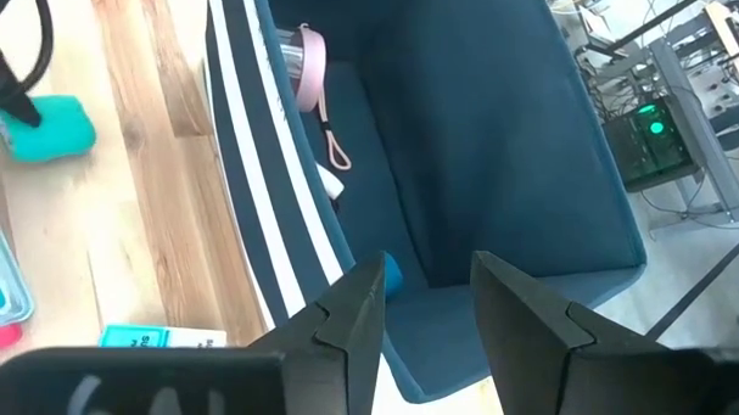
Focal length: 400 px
* **Euclidean distance to the teal bandage roll from fingertips:** 13.9 inches
